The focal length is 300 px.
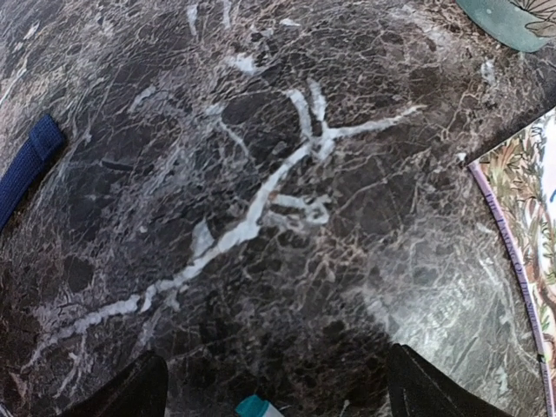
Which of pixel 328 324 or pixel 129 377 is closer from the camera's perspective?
pixel 129 377

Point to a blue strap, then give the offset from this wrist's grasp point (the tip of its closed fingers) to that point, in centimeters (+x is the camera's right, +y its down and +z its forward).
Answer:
(26,169), offset (-12.5, -7.4, 2.1)

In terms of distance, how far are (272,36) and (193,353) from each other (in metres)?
0.135

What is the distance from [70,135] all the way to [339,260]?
13.2 cm

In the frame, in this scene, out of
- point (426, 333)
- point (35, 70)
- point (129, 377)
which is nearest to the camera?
point (129, 377)

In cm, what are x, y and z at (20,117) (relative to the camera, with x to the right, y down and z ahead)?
(-14.2, -5.2, 12.2)

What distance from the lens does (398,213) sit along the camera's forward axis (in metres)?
0.104

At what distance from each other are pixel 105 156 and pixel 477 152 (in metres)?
0.160

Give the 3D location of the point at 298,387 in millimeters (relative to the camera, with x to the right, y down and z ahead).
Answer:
(10, 66, 97)

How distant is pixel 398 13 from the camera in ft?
0.383

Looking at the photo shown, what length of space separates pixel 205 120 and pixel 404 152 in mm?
79

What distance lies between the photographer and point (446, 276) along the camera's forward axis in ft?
0.324

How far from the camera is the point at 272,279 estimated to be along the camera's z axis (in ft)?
0.338

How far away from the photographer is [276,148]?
0.110 meters

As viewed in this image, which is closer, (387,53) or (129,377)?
(129,377)

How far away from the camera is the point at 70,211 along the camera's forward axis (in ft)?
0.366

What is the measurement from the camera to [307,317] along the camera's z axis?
0.100 metres

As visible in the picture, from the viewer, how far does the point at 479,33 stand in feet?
0.372
